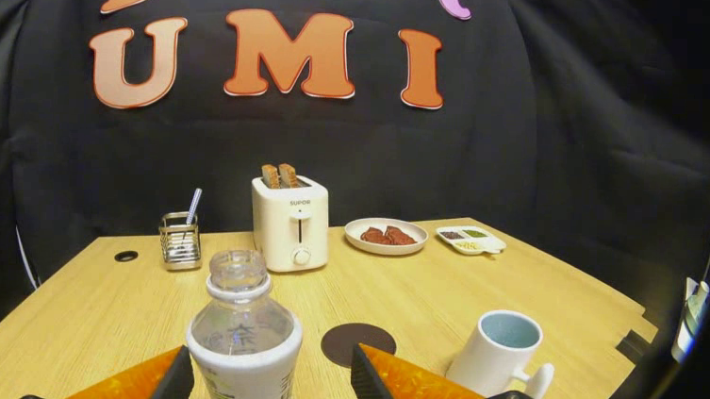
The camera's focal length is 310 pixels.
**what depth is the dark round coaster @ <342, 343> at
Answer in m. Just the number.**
0.340

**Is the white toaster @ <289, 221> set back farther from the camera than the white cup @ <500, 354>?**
yes

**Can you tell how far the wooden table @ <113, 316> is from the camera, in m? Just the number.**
0.298

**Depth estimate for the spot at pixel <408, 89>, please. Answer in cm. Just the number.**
86.7

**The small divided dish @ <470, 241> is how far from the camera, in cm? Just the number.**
72.1

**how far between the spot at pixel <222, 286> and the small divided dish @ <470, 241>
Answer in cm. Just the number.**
69.9

